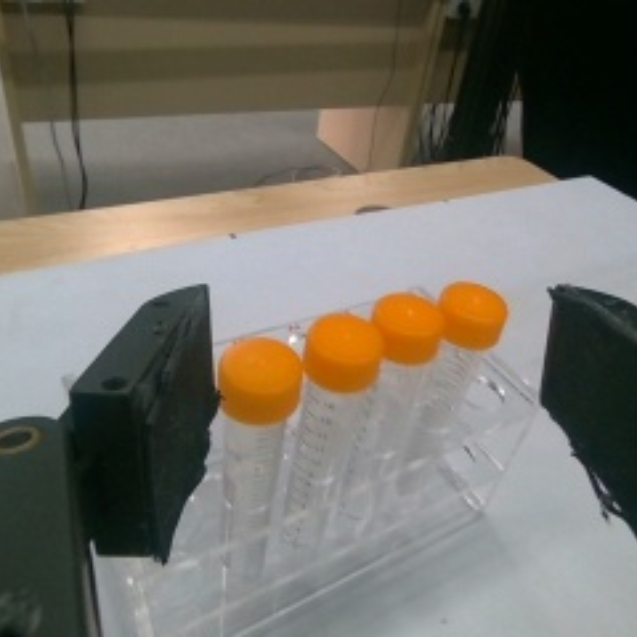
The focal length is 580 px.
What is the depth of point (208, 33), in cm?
142.8
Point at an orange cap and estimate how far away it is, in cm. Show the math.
Location: (261, 364)
Opposite edges: (260, 338), (260, 423)
Apparent size = 423 - 338 = 85 px
Real size ≈ 2.1 cm
Distance from the camera = focal length × real size / apparent size = 580 × 2.1 / 85 = 14.3 cm
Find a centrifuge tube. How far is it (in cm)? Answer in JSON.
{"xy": [343, 338], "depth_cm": 15.2}
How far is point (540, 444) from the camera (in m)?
0.296
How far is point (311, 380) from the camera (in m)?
0.153
